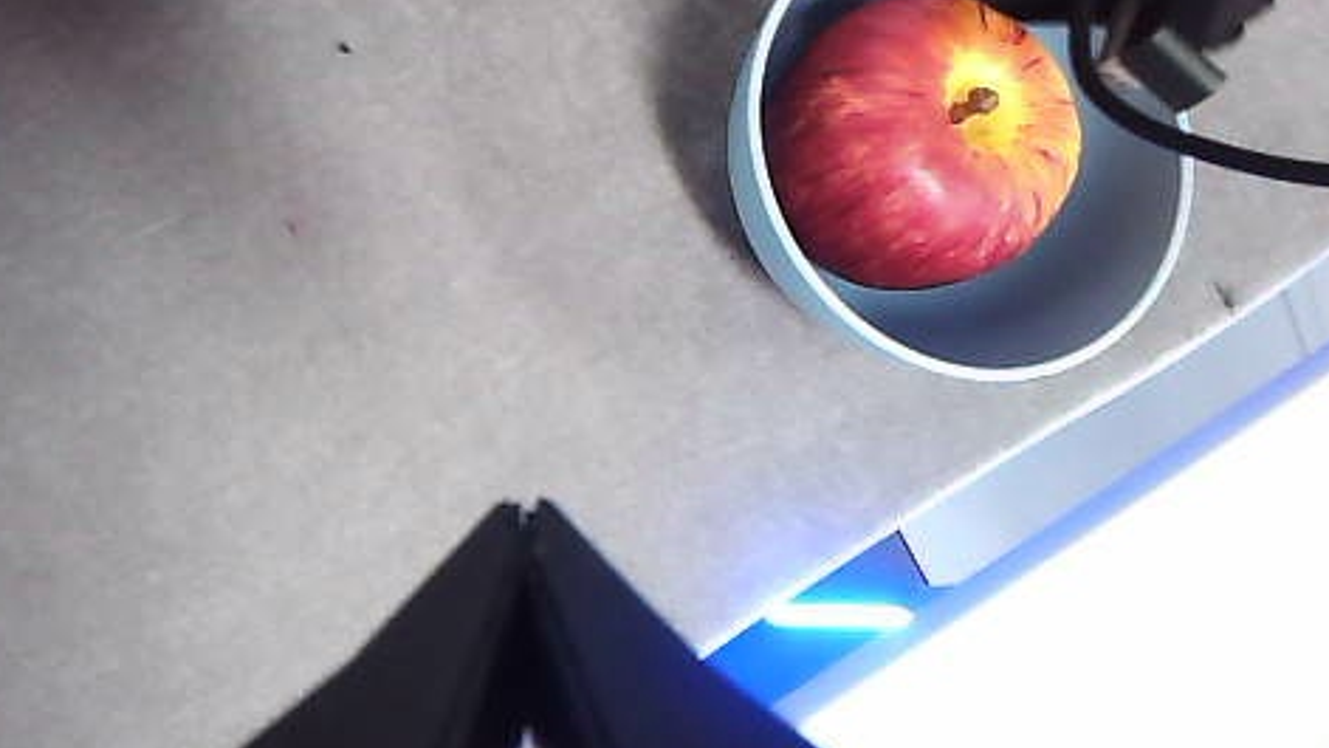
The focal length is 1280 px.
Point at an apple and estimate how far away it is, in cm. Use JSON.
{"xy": [926, 119], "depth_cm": 29.9}
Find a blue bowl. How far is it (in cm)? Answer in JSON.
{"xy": [1045, 311], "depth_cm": 32.6}
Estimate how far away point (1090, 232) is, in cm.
33.5
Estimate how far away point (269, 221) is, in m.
0.324
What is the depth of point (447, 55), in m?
0.342
